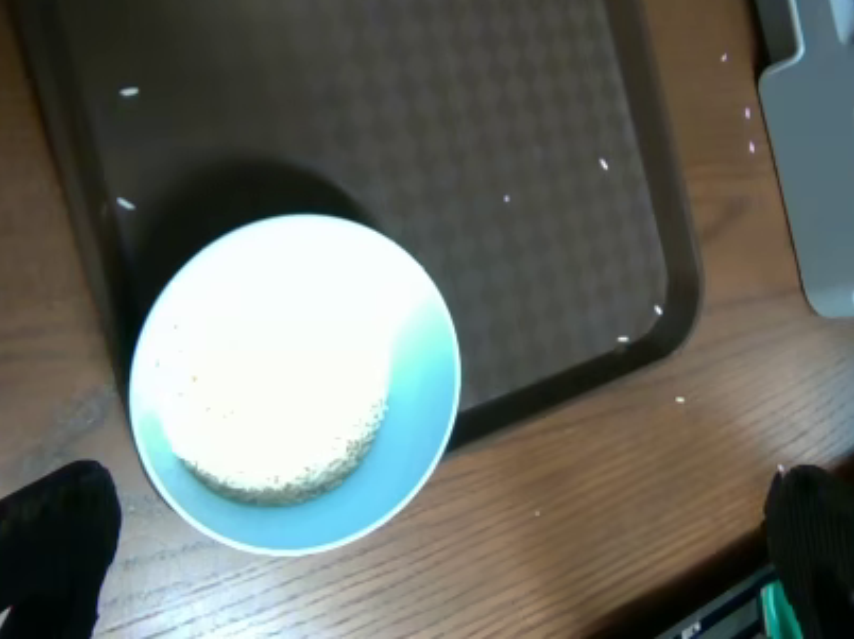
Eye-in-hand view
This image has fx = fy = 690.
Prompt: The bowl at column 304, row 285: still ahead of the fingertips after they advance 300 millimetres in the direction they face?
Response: No.

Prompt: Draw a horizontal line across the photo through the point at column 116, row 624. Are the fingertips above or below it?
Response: Above.

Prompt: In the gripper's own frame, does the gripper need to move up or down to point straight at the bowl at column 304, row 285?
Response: Down.

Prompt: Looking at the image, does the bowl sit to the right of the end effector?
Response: No.

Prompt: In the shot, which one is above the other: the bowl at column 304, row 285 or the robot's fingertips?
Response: The bowl at column 304, row 285.

